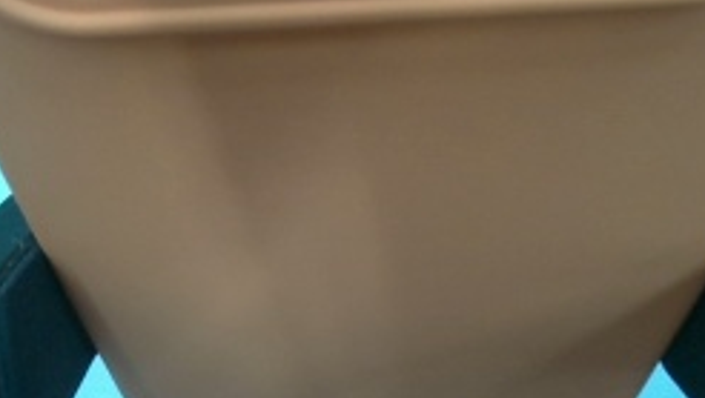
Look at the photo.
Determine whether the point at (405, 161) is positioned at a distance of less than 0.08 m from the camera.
Yes.
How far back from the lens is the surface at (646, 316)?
About 0.078 m.
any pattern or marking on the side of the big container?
no, plain and smooth
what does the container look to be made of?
plastic, by the look of it
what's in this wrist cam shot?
A close-up of a tan, tapered container with a rim along the top, with dark parts at the left and right edges and bits of bright cyan behind.
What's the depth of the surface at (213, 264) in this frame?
About 0.064 m.
